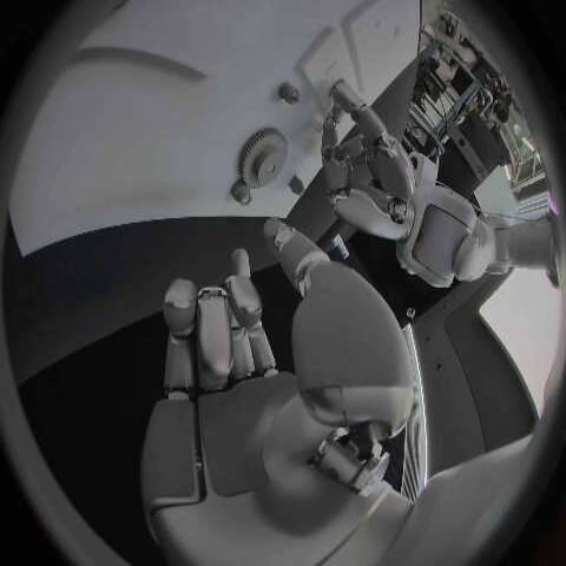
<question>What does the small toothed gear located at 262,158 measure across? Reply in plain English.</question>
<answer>About 5.8cm, judging by the image.</answer>
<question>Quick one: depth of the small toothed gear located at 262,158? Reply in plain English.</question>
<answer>It's 14.1cm away.</answer>
